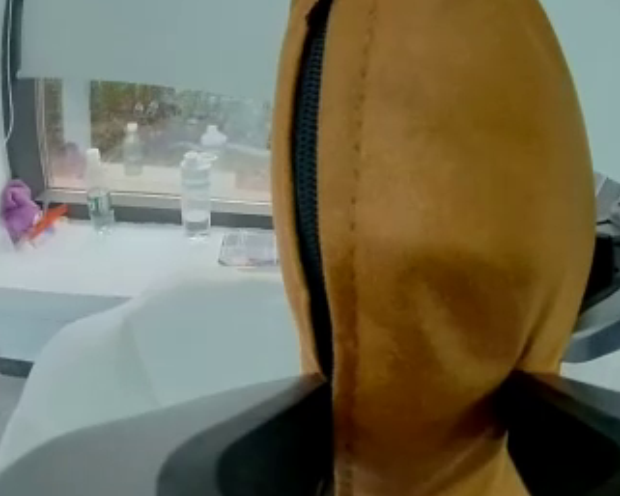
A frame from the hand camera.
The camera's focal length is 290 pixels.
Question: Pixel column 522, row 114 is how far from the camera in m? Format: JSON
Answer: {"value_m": 0.055}

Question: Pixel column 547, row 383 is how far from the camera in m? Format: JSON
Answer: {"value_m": 0.056}

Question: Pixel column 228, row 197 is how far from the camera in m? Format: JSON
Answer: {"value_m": 0.983}

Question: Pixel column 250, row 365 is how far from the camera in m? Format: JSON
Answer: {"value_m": 0.513}

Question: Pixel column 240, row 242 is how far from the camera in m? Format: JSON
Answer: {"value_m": 0.832}

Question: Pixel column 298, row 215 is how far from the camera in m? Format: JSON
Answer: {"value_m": 0.081}

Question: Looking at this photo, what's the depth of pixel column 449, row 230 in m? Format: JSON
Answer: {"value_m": 0.062}

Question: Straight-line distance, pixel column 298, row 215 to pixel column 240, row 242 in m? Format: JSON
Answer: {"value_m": 0.774}

